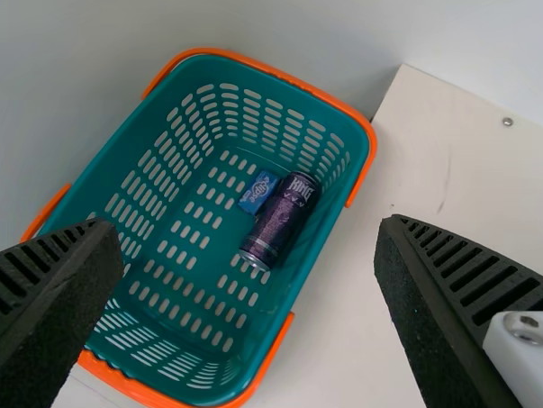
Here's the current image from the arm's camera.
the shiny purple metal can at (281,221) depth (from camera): 52.0 cm
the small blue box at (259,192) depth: 56.8 cm
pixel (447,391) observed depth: 7.0 cm
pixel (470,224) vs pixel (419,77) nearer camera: pixel (470,224)
